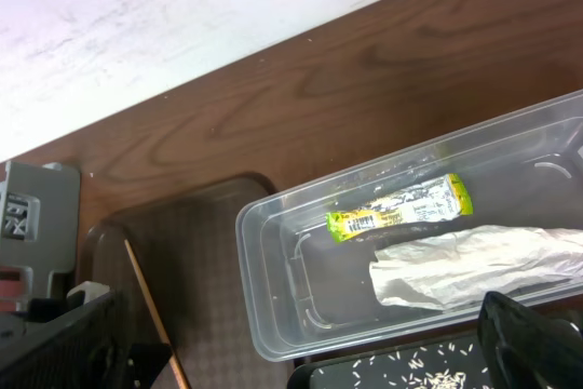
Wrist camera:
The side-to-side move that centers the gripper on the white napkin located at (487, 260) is 16.3 cm right.
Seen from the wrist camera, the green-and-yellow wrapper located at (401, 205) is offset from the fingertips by 9.3 cm right.
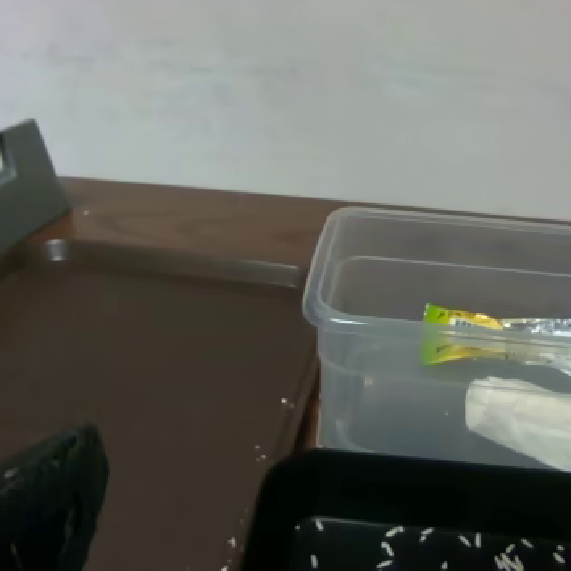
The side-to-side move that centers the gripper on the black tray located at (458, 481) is 4.9 cm right.
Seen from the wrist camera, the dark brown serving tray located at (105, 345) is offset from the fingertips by 18.1 cm left.
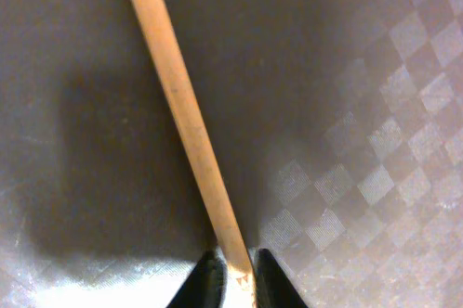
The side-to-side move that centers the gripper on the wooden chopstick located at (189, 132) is 1.2 cm left.
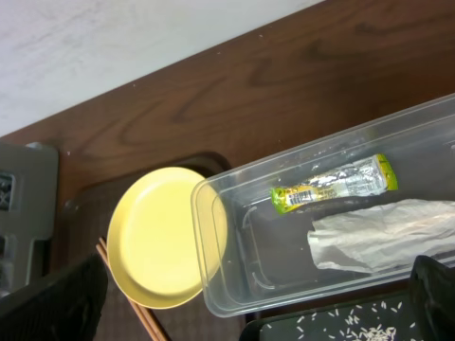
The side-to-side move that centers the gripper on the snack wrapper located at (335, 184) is 8.7 cm right.
